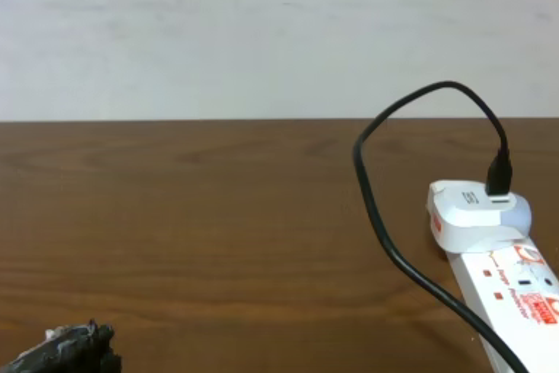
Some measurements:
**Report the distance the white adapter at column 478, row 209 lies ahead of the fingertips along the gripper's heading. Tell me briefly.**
Estimated 234mm.

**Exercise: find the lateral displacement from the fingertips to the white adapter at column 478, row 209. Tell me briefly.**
Close to 102mm to the right.

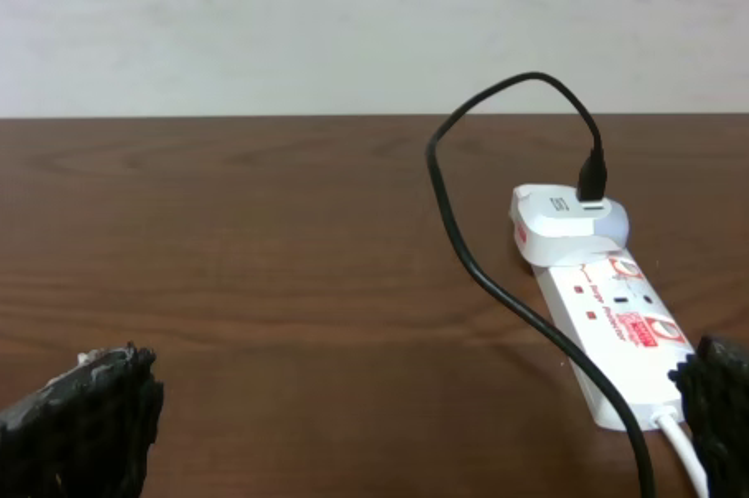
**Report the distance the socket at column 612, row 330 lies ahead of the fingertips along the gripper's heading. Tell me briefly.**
Estimated 165mm.

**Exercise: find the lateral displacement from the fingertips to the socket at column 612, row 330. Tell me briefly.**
Close to 112mm to the right.

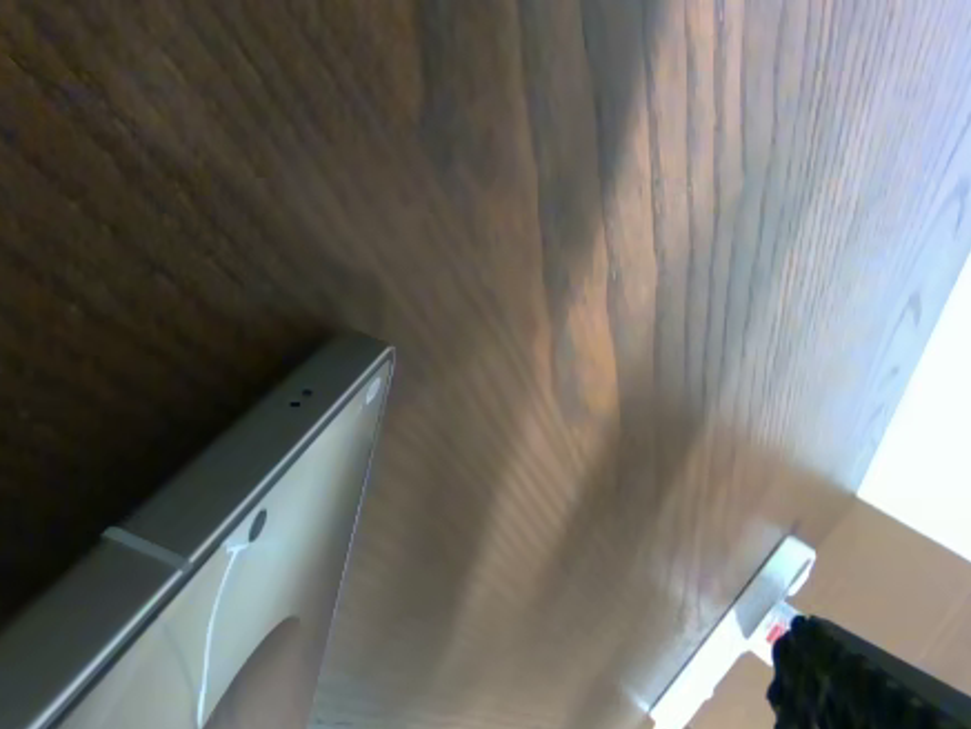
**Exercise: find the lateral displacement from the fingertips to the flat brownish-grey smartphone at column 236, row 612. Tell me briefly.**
Close to 22mm to the left.

